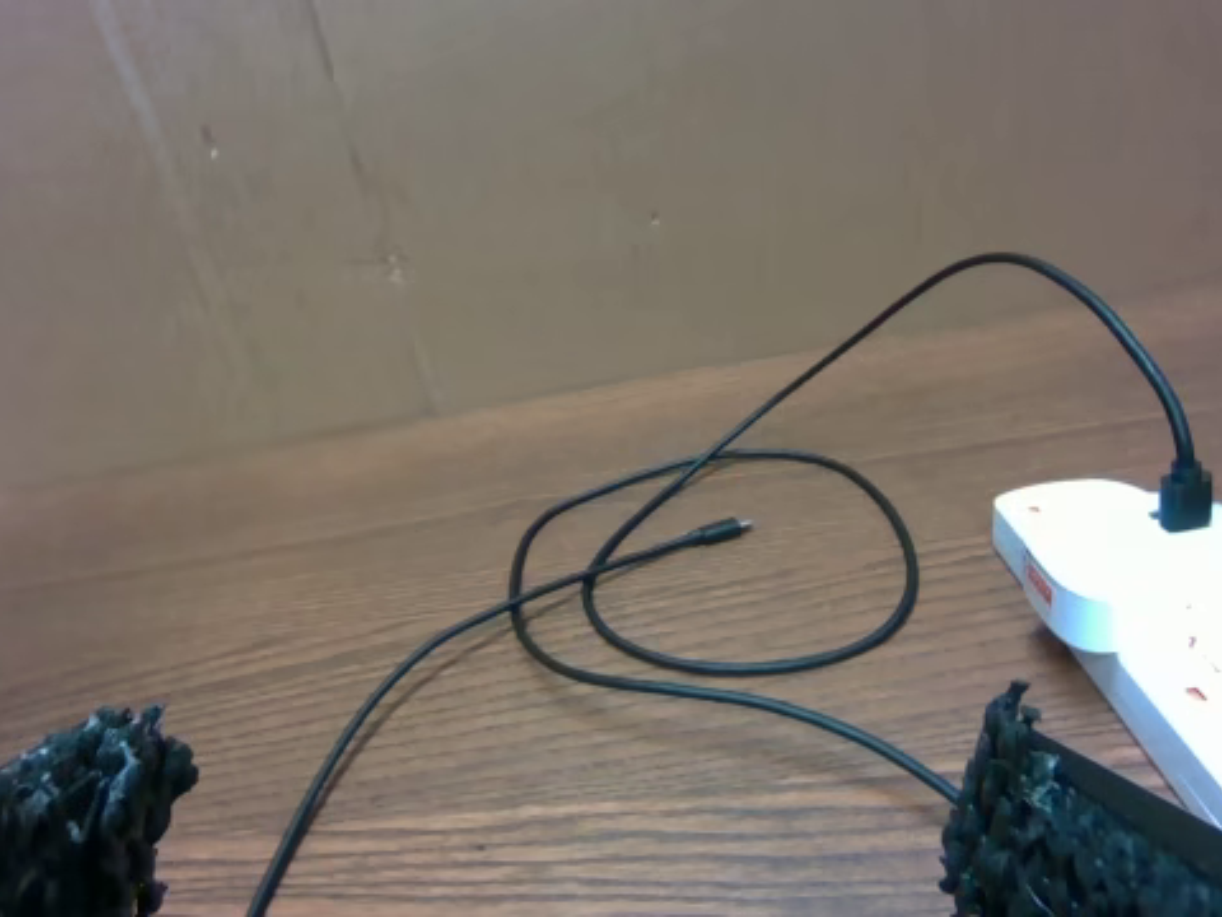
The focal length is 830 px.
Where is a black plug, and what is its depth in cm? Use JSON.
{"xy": [1185, 485], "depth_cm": 26.8}
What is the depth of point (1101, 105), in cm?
52.1
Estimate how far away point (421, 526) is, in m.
0.50
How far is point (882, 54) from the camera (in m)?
0.52
